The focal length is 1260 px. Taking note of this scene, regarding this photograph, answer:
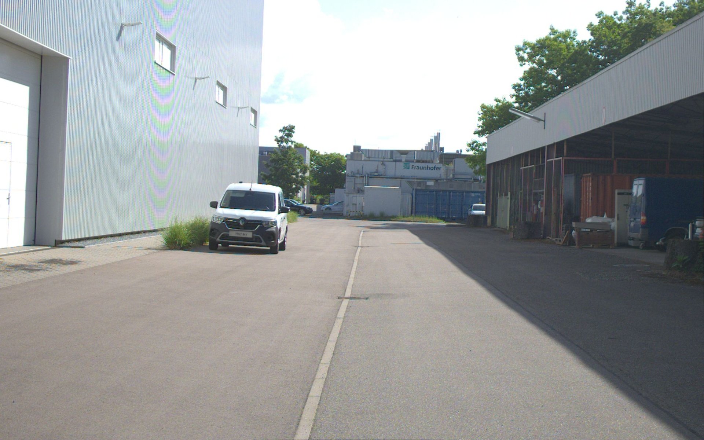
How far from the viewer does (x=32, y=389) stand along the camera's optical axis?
922 centimetres

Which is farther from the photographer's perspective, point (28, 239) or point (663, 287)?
point (28, 239)

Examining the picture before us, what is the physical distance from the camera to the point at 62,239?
2941 centimetres

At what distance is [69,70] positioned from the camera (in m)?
29.4

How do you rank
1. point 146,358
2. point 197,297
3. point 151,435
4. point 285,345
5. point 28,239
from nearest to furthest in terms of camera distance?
point 151,435, point 146,358, point 285,345, point 197,297, point 28,239

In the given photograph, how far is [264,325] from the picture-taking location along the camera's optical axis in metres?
14.9

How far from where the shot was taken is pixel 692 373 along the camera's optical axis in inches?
444

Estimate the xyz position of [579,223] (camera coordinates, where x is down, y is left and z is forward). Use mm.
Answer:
(308, -8463, 46367)

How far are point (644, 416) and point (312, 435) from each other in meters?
2.47

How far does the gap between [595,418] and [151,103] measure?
31.0 meters

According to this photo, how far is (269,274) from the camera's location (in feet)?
80.2

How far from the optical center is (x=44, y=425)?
7.98 m

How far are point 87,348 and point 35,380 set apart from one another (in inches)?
83.8

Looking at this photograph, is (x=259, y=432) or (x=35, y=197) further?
(x=35, y=197)

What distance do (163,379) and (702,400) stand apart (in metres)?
4.25

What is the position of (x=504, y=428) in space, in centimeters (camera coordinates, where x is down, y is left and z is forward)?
(143, -104, 848)

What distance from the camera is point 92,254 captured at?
2695 cm

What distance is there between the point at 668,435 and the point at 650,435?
0.12 metres

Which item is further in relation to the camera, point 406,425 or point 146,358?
point 146,358

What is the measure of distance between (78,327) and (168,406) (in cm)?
475

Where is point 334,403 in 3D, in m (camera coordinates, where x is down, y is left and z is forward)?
(1.40, 0.11, 9.38)

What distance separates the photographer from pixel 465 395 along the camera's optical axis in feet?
32.7

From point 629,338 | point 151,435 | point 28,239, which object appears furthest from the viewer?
point 28,239
